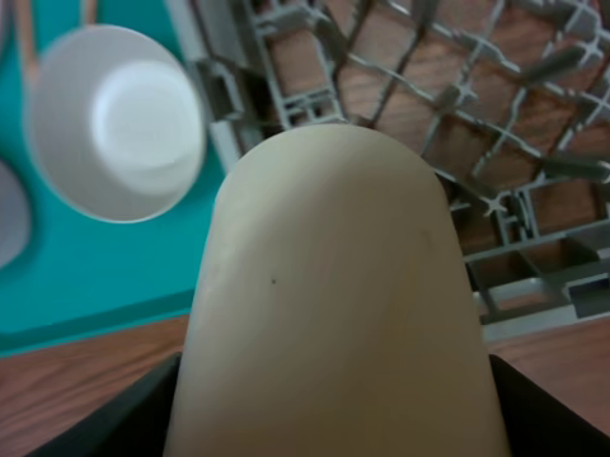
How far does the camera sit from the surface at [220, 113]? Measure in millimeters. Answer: 195
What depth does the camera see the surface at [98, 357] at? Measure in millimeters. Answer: 368
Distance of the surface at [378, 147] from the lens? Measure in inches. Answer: 3.6
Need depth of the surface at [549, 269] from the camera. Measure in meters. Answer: 0.250
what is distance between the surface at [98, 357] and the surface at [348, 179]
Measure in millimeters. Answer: 361
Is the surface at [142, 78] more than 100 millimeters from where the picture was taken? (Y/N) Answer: Y
